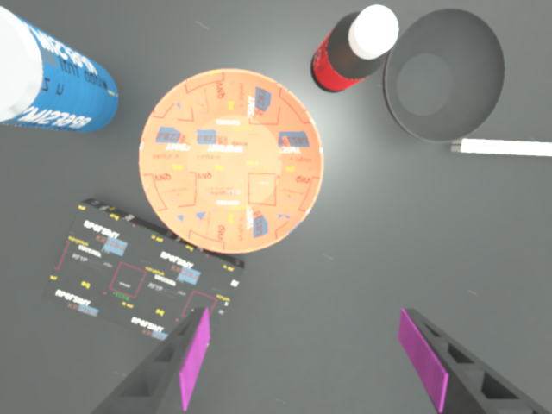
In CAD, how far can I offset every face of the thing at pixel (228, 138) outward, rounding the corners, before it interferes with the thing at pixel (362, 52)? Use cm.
3.4
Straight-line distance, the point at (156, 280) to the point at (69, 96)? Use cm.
17.9
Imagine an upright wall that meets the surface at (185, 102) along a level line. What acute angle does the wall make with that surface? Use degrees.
36
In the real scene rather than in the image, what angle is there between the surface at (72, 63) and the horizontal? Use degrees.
90
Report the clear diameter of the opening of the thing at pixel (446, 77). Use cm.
11.4
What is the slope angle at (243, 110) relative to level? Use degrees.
47
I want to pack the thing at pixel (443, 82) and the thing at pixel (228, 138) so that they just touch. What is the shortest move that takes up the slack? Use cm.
7.2
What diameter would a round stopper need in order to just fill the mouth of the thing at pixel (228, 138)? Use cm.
15.4
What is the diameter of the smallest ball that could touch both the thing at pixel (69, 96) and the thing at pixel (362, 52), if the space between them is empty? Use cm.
18.5
